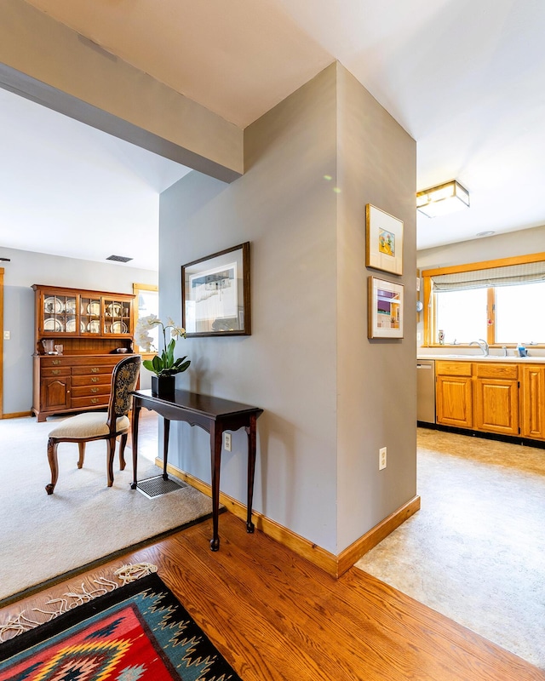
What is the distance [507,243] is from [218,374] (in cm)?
402

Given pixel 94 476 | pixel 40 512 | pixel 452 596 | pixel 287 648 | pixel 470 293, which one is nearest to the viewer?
pixel 287 648

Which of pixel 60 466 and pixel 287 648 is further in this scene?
pixel 60 466

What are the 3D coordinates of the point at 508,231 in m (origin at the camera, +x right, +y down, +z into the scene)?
(2.90, -1.33, 4.16)

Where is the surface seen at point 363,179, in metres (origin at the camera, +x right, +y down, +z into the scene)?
(0.48, -0.86, 1.81)

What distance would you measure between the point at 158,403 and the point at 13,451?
228cm

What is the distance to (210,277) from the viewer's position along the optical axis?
2.42 metres

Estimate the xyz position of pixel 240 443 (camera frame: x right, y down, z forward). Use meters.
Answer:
(-0.20, 0.65, 2.14)

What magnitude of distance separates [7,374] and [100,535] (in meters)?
4.11

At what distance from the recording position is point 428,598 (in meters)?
1.47

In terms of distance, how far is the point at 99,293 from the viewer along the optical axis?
17.8ft

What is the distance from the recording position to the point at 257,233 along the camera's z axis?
2.06 m

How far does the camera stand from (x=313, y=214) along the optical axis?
1736 millimetres

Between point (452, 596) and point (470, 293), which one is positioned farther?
point (470, 293)

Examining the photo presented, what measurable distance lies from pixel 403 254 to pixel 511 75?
981mm

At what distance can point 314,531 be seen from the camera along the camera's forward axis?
1.72 m

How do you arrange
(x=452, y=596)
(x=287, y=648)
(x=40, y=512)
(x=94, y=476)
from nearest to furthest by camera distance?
(x=287, y=648) → (x=452, y=596) → (x=40, y=512) → (x=94, y=476)

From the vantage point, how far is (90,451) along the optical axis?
135 inches

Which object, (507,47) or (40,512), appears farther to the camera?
(40,512)

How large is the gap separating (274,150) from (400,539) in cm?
234

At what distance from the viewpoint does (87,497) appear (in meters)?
2.40

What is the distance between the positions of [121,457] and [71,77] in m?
2.62

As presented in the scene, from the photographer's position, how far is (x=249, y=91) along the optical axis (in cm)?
187
